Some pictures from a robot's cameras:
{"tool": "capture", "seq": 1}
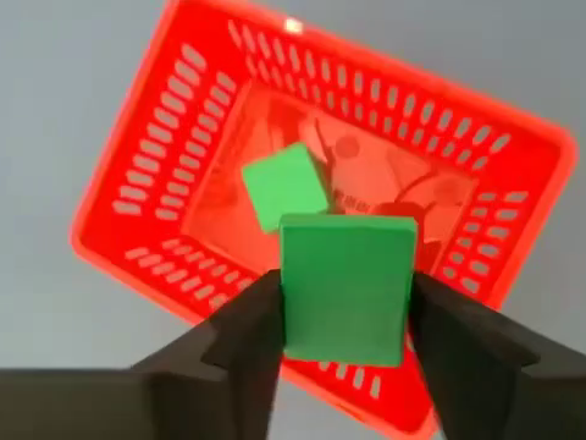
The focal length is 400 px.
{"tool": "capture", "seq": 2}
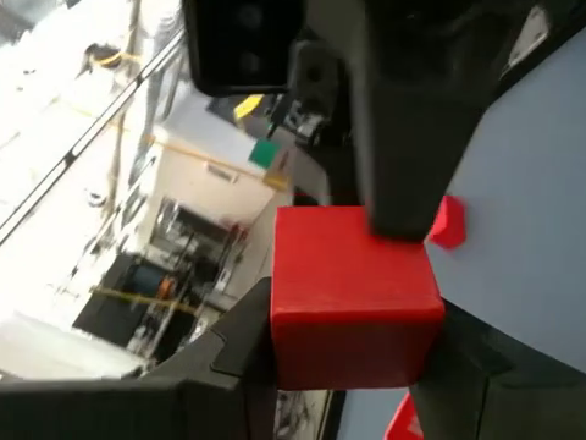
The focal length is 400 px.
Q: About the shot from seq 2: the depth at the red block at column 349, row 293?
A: 72 mm
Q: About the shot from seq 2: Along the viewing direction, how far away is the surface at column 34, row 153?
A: 3665 mm
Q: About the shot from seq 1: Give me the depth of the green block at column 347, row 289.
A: 93 mm
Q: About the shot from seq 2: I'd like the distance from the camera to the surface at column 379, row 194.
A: 82 mm
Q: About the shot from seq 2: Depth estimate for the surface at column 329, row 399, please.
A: 494 mm
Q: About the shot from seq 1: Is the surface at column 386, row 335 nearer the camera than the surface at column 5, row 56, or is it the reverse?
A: the surface at column 386, row 335
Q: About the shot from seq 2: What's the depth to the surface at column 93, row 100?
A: 4072 mm
